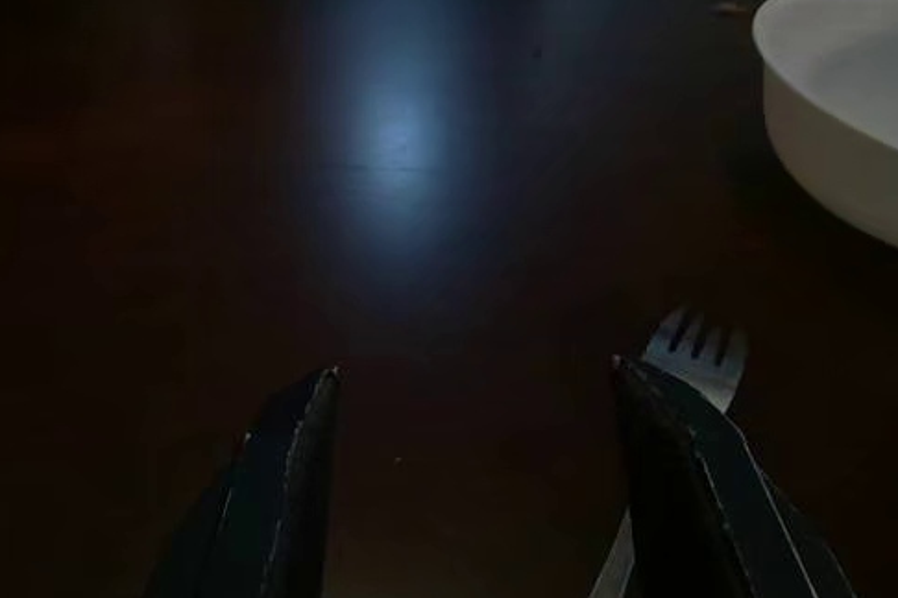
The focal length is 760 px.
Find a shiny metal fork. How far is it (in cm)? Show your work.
Location: (706, 360)
Edge pixels: (660, 326), (740, 376)
Apparent span = √((740 − 660)² + (376 − 326)²) = 94 px
True span ≈ 2.6 cm
Distance = focal length × true span / apparent span = 760 × 2.6 / 94 = 21.0 cm
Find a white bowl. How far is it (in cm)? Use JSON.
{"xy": [882, 65], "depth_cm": 29.7}
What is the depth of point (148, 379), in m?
0.21
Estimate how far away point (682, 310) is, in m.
0.24
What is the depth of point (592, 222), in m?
0.27
